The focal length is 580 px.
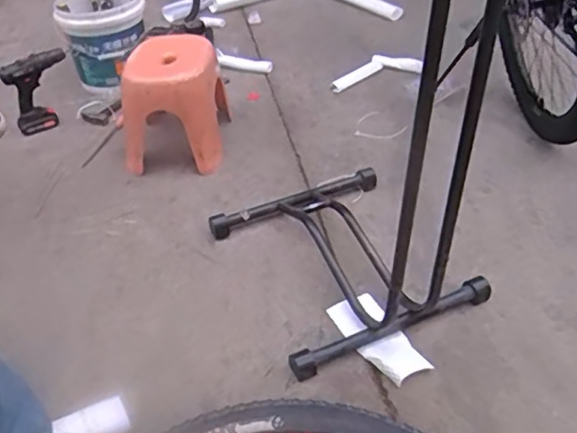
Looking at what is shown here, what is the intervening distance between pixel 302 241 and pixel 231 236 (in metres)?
0.153

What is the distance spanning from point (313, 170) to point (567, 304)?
0.658m

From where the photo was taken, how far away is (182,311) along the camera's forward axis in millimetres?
1096

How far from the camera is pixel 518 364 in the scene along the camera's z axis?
99.3 centimetres

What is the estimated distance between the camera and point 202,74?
1.400 m

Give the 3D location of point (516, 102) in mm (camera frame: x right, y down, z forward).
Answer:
(612, -306, 1602)

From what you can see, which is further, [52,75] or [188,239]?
[52,75]

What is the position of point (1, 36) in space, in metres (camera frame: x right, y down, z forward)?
(-1.090, -0.686, 2.182)

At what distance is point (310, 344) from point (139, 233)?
47.2 centimetres

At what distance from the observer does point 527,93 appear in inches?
60.33

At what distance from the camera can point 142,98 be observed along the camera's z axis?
1312mm

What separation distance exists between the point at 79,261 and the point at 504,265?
868 millimetres

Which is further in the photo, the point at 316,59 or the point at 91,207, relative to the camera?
the point at 316,59

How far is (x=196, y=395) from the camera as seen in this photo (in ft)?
3.129

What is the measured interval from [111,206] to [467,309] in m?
0.812

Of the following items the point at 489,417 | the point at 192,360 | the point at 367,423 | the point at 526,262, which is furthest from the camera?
the point at 526,262

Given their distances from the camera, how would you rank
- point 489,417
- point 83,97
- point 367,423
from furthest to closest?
point 83,97, point 489,417, point 367,423

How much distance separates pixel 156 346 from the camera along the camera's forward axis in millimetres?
1032

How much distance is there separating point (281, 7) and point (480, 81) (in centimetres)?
162.9

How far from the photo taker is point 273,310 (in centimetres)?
108.3

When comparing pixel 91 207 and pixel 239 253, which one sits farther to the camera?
pixel 91 207

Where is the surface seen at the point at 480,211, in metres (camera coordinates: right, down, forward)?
(0.414, -0.011, 1.278)

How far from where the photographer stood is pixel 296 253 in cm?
120.5
